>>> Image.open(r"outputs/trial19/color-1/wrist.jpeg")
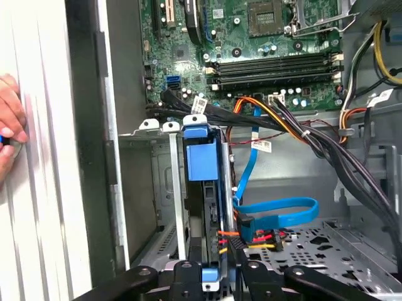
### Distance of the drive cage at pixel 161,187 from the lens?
34.5cm from the camera.

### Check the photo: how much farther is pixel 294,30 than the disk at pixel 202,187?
by 11.4cm

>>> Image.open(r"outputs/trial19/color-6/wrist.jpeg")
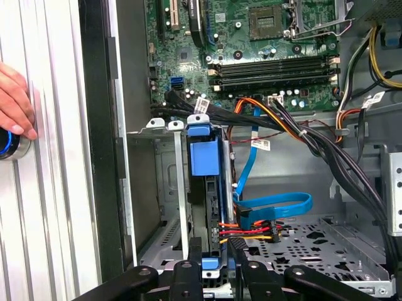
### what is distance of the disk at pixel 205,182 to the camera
Approximately 20.1cm.

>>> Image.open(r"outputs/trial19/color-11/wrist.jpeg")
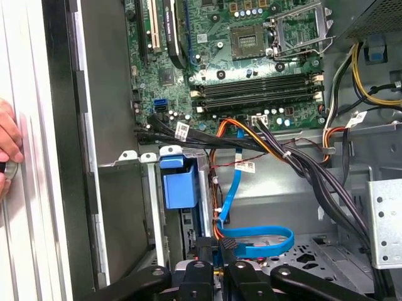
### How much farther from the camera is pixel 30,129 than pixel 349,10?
Around 13.1cm, I think.

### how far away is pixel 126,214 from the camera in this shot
27.9cm, roughly.

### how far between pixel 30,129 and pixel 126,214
22.9cm or so.

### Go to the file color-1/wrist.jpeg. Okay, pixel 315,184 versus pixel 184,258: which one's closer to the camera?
Pixel 184,258, it seems.

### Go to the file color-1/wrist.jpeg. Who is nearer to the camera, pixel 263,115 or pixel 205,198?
The closer one is pixel 205,198.

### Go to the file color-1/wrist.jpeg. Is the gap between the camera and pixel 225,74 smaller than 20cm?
Nope.

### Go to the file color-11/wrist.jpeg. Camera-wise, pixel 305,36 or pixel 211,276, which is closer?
Pixel 211,276 is closest.

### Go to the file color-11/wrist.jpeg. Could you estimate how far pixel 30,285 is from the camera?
38.1cm, roughly.

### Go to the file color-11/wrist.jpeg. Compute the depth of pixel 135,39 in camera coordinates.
33.6cm from the camera.

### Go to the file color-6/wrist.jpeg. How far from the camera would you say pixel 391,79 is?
Depth: 31.6cm.

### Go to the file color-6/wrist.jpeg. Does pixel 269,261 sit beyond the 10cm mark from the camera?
Yep.

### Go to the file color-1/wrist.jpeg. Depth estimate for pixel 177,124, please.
The depth is 18.1cm.

